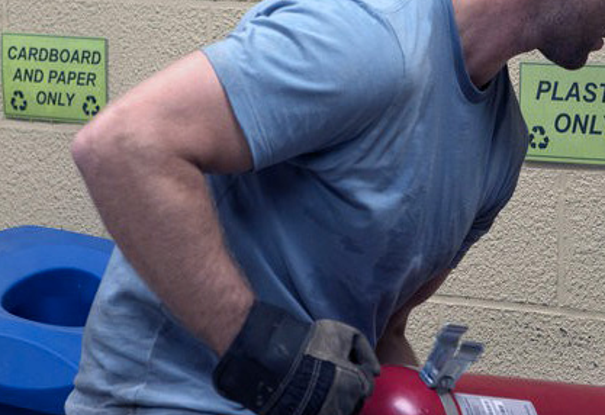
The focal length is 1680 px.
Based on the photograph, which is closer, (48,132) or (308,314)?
(308,314)

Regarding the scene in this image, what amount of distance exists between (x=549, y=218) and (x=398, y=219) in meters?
0.99

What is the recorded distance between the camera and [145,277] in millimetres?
1947

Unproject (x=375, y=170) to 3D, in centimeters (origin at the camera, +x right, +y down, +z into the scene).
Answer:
(9, -4, 201)

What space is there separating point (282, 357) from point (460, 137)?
390 millimetres

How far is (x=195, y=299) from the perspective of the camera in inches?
75.4

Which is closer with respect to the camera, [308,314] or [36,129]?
[308,314]

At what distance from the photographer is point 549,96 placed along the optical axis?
2.95 metres

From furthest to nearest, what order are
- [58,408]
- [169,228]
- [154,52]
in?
[154,52]
[58,408]
[169,228]

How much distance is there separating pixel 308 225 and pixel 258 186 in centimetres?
8

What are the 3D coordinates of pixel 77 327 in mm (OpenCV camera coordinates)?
(-391, 209, 2970)

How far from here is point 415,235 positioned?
209cm

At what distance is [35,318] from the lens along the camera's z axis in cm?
305

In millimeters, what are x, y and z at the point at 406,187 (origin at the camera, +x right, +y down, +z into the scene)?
(127, -24, 2034)

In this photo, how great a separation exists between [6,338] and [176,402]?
29.2 inches

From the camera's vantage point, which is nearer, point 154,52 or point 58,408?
point 58,408

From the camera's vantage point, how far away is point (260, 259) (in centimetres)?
208

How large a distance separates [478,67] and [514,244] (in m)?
0.98

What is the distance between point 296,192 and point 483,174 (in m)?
0.28

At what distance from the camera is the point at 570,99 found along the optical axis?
2.94 m

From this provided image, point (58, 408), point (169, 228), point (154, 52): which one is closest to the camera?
point (169, 228)

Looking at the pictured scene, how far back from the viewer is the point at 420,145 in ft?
6.62

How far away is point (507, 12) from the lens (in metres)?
2.08
